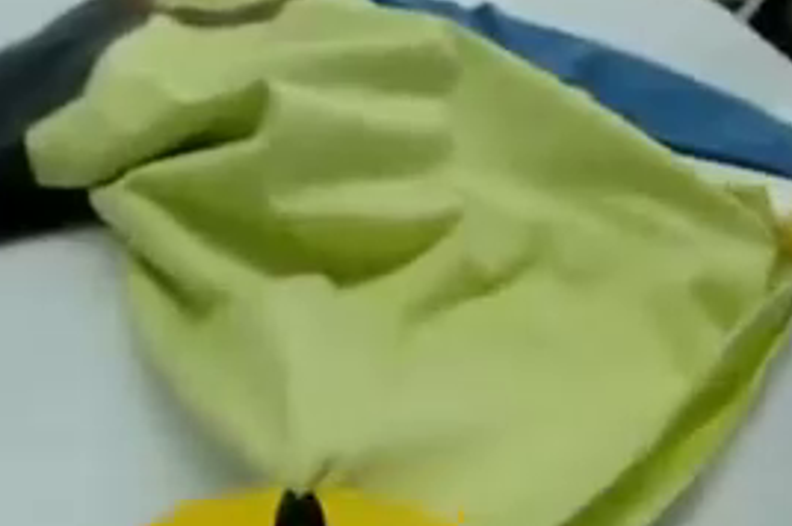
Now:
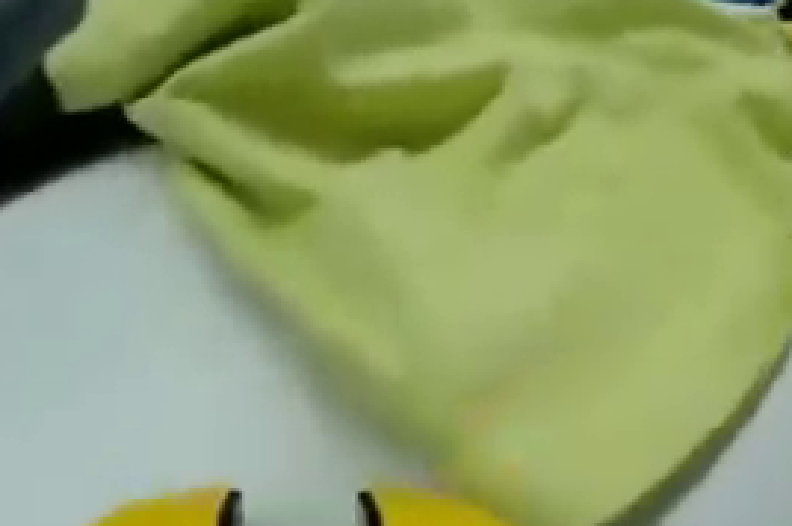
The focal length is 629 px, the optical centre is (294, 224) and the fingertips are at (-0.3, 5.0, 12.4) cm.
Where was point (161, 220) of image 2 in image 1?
[103, 301]
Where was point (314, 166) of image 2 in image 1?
[247, 277]
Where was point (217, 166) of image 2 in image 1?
[157, 263]
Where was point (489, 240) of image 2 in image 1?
[392, 384]
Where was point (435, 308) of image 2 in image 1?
[317, 442]
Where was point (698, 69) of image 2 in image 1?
[668, 244]
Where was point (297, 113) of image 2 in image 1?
[240, 227]
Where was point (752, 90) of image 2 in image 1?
[716, 275]
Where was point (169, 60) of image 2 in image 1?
[138, 157]
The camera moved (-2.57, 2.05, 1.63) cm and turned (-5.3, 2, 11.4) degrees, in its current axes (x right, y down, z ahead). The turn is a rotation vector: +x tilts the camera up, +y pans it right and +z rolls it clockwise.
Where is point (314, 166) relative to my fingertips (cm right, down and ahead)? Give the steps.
Match in image 1: (247, 277)
Lens distortion: small
With the camera's turn undone = (247, 277) rotated by (5.3, -2, -11.4) degrees = (231, 230)
Disparity in x = 231 − 314 = -83 px
Pixels from centre = 231 − 294 = -63 px
Depth = (focal length × move right − pixels from centre × move ahead) ÷ disparity = (629 × (-2.57) − (-63) × 1.63) ÷ (-83) = (-1616.53 − (-102.69)) ÷ (-83) = -1513.84 ÷ (-83) = 18.2 cm
Right of the camera = (x − centre x) × depth ÷ focal length = (314 − 294) × 18.2 ÷ 629 = 0.6 cm
Down from the camera = (y − centre y) × depth ÷ focal length = (166 − 224) × 18.2 ÷ 629 = -1.7 cm
From the fingertips = (right, down, depth) − fingertips = (0.6, -1.7, 18.2) − (-0.3, 5.0, 12.4) = (0.9, -6.7, 5.8) cm
Between the fingers? no
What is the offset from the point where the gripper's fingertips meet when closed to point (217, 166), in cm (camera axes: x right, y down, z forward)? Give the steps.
Match in image 1: (157, 263)
Lens distortion: small
With the camera's turn undone = (157, 263) rotated by (5.3, -2, -11.4) degrees = (139, 234)
Disparity in x = 139 − 217 = -78 px
Pixels from centre = 139 − 294 = -155 px
Depth = (focal length × move right − pixels from centre × move ahead) ÷ disparity = (629 × (-2.57) − (-155) × 1.63) ÷ (-78) = (-1616.53 − (-252.65)) ÷ (-78) = -1363.88 ÷ (-78) = 17.5 cm
Right of the camera = (x − centre x) × depth ÷ focal length = (217 − 294) × 17.5 ÷ 629 = -2.1 cm
Down from the camera = (y − centre y) × depth ÷ focal length = (166 − 224) × 17.5 ÷ 629 = -1.6 cm
From the fingertips = (right, down, depth) − fingertips = (-2.1, -1.6, 17.5) − (-0.3, 5.0, 12.4) = (-1.8, -6.6, 5.1) cm
Between the fingers? no
